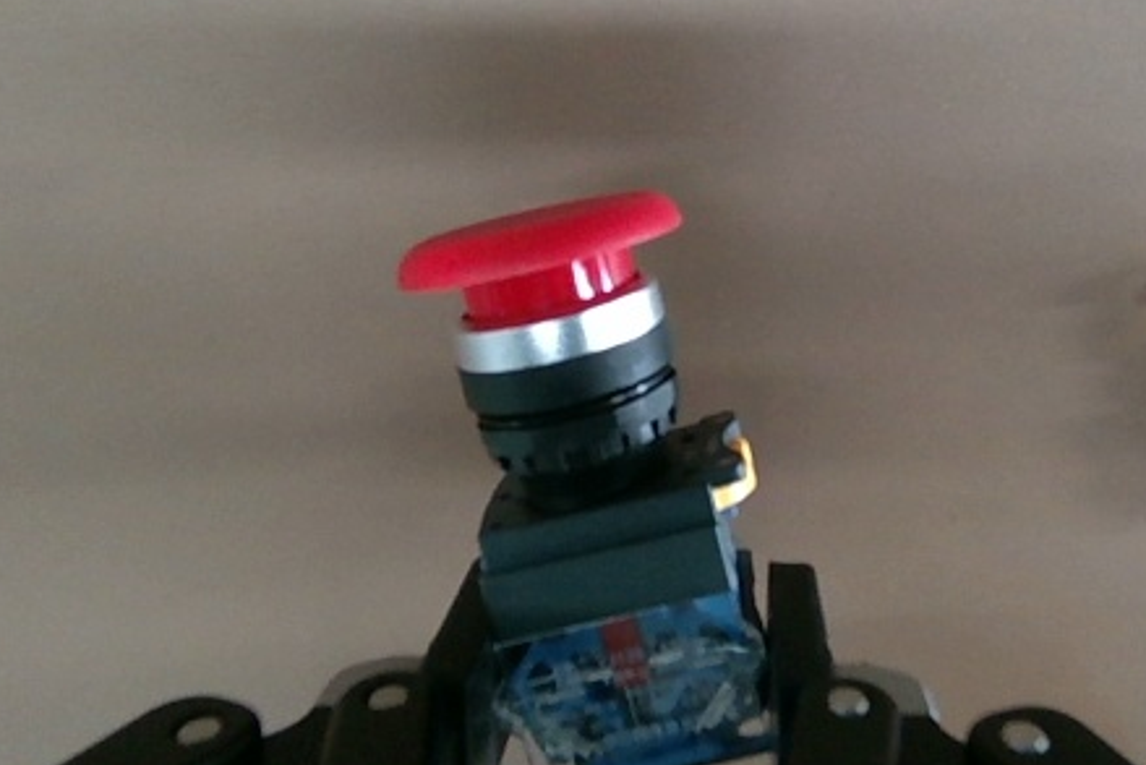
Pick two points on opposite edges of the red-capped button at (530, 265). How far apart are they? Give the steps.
True size: about 3.3 cm
Endpoints: (415, 291), (660, 237)
Apparent size = sqrt((660 - 415)^2 + (291 - 237)^2) = 251 px
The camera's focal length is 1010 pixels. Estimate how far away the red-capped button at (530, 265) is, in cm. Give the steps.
Depth = focal length * true size / apparent size = 1010 * 3.3 / 251 = 13.3 cm
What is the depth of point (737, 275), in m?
0.257
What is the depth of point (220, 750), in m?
0.106
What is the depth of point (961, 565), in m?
0.289
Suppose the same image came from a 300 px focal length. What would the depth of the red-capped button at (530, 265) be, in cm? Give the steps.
Depth = focal length * true size / apparent size = 300 * 3.3 / 251 = 3.9 cm
